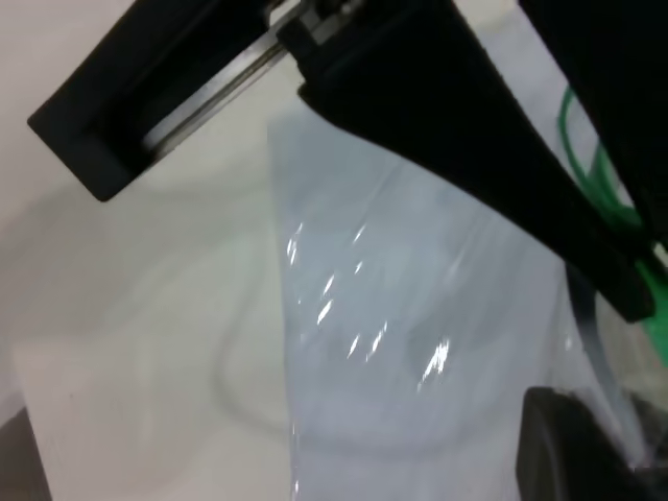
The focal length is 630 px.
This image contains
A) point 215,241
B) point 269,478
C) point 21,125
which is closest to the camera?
point 269,478

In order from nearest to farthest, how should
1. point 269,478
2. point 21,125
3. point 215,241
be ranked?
point 269,478 < point 215,241 < point 21,125

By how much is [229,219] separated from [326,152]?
74mm

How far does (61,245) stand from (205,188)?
0.12 m

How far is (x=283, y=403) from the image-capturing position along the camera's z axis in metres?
0.32

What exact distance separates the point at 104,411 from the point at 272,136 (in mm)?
188

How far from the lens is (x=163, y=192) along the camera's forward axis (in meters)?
0.41

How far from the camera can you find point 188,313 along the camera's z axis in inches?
14.40

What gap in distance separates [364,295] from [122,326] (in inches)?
7.04

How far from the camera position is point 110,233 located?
42.0 cm

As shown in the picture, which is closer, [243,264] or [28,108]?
[243,264]

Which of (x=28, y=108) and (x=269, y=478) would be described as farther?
(x=28, y=108)

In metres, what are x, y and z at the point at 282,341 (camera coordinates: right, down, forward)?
(-0.024, 0.045, 0.331)

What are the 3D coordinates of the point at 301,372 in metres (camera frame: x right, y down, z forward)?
(-0.013, 0.057, 0.310)

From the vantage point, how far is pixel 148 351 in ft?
1.21

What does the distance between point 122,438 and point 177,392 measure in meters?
0.04

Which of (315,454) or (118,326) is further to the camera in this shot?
(118,326)

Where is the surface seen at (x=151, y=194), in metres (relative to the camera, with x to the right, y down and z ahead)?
(-0.115, -0.040, 0.417)

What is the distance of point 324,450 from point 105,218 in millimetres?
230

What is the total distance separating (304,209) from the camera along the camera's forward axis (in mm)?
345

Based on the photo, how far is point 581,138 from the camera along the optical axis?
0.28 m

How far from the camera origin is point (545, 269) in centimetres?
25.3

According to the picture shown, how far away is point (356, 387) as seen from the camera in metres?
0.26
